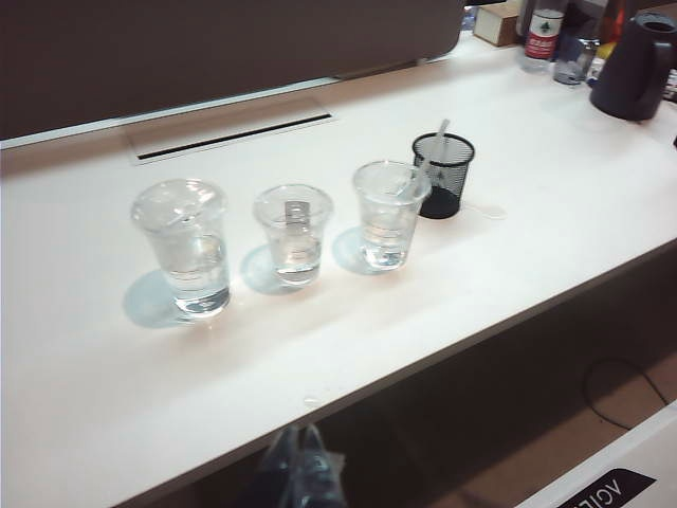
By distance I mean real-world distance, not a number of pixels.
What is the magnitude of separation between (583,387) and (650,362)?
23.8 centimetres

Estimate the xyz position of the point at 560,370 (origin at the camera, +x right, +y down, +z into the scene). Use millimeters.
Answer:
(585, 319, 1329)

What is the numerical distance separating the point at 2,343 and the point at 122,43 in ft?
1.77

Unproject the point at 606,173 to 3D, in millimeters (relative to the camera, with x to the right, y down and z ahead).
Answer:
(456, -144, 850)

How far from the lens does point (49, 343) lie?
0.55m

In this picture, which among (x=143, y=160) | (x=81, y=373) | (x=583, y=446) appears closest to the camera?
(x=81, y=373)

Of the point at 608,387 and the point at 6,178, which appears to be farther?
the point at 608,387

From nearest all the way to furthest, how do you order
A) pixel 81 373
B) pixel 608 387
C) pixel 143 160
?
1. pixel 81 373
2. pixel 143 160
3. pixel 608 387

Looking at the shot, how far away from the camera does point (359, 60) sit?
108.1 centimetres

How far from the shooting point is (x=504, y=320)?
59.6 cm

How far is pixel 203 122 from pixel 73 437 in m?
0.64

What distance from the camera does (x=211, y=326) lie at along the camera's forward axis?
57.4 cm

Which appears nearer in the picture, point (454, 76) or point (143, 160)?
point (143, 160)

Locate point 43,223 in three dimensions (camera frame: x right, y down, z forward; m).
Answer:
(-0.443, -0.046, 0.704)

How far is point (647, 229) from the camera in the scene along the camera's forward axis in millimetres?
735

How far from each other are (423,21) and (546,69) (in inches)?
12.70

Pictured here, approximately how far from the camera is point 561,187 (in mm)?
811

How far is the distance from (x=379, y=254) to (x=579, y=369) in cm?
97.3

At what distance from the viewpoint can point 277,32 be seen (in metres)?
0.94

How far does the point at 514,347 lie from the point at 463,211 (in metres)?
0.77

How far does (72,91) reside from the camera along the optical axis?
0.84 metres

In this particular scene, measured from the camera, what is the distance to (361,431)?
1.18 metres

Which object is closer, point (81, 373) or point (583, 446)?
point (81, 373)
